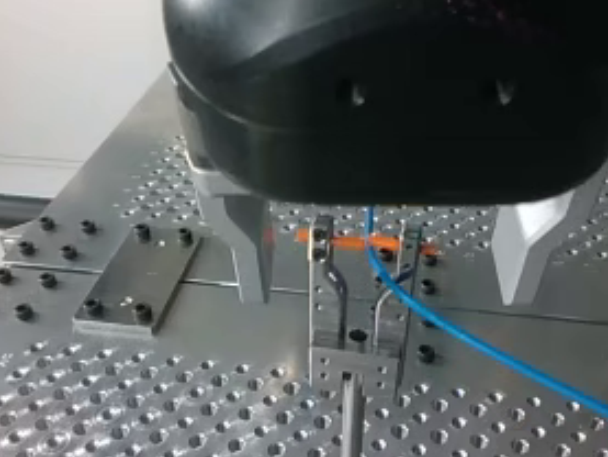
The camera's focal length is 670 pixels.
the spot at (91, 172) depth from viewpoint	549 millimetres
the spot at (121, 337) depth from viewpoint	395 millimetres
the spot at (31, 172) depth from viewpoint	1856 millimetres
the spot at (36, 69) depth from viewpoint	1716 millimetres
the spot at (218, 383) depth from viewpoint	368 millimetres
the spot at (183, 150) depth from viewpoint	579 millimetres
